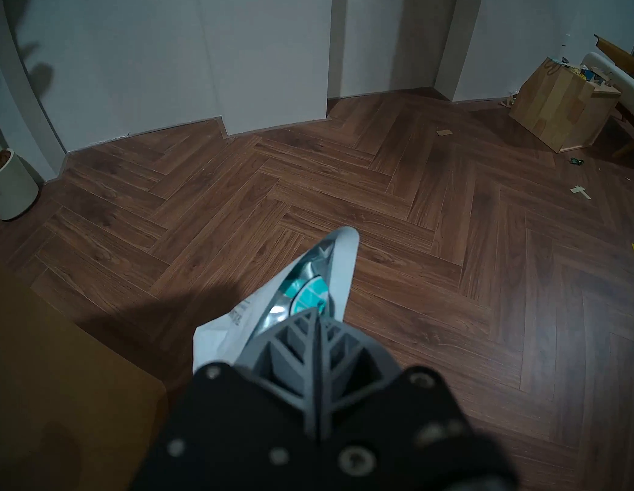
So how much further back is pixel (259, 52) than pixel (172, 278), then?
24.2cm
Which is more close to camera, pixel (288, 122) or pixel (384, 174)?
pixel (384, 174)
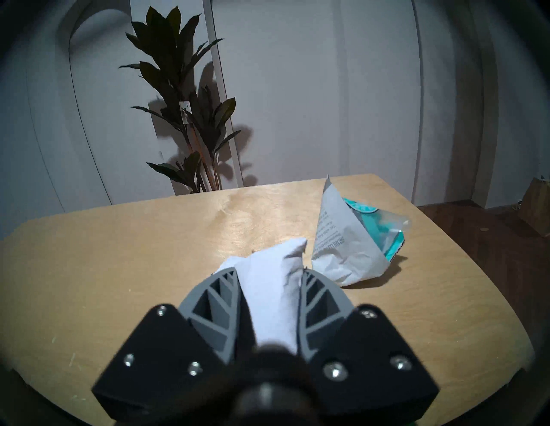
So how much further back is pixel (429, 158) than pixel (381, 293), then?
135.8cm
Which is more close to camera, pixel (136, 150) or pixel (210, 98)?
pixel (210, 98)
